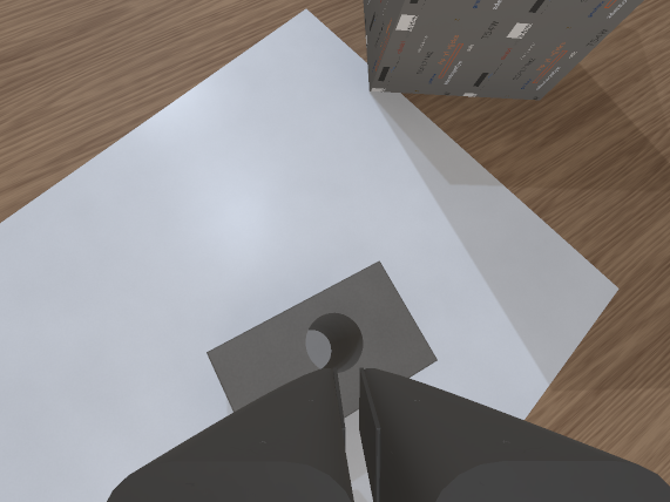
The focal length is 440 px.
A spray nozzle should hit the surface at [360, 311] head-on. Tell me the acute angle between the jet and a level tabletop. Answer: approx. 90 deg
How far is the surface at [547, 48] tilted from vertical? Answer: approx. 0 deg
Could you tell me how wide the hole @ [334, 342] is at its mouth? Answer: approx. 0.8 inches
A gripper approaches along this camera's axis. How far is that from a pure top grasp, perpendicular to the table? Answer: approx. 17 deg
